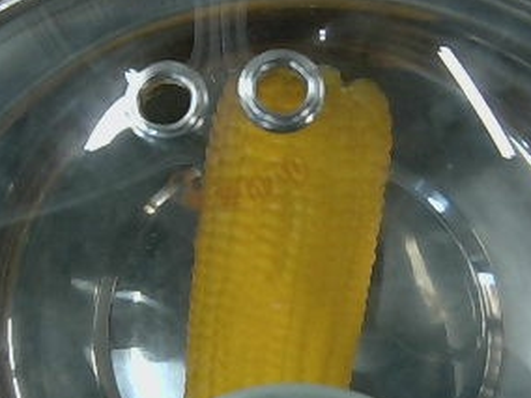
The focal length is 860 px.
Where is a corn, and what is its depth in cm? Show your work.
Location: (292, 199)
Endpoints: (199, 231), (374, 251)
Size in pixels = √((374 − 199)² + (251 − 231)²) = 176 px
Real size ≈ 4.8 cm
Distance = focal length × real size ÷ size in pixels = 860 × 4.8 ÷ 176 = 23.5 cm
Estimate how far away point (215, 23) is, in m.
0.216
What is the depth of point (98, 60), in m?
0.214
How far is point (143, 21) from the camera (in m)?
0.208
